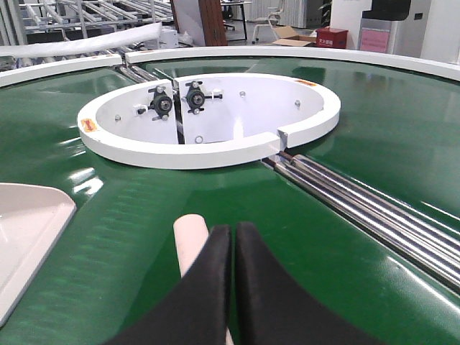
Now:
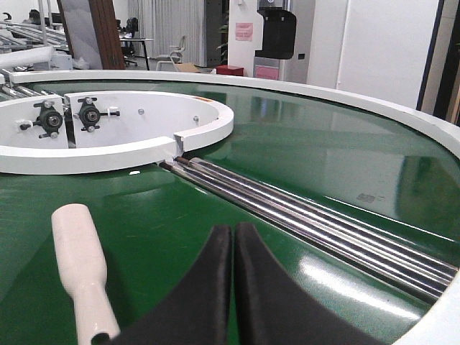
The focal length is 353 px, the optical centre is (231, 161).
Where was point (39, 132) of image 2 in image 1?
[153, 115]
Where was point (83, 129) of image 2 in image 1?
[189, 111]
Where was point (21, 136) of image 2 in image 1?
[137, 119]
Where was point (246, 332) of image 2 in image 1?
on the gripper
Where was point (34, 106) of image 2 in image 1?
[148, 91]
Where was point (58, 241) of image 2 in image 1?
[181, 255]
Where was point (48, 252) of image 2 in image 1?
[169, 253]
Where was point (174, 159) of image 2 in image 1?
[277, 154]
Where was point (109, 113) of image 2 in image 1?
[213, 96]
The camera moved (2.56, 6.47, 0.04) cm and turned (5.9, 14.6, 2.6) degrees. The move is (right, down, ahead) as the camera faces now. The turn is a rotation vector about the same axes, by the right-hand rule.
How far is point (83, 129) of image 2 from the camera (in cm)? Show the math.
Same point in image 1: (189, 111)
Lens distortion: small
Corrected for the turn = (189, 111) rotated by (-5.9, -14.6, -2.6) degrees = (92, 150)
Parallax in y = 150 − 129 = 21 px
Pixels from centre = 150 − 161 = -11 px
Depth = (focal length × move down − pixels from centre × move ahead) / parallax = (353 × 6.47 − (-11) × 0.04) / 21 = (2283.91 − (-0.44)) / 21 = 2284.35 / 21 = 108.8 cm
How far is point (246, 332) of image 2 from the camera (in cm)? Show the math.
Same point in image 1: it moves with the camera, so can't triangulate
Depth by eye ≈ 10.7 cm
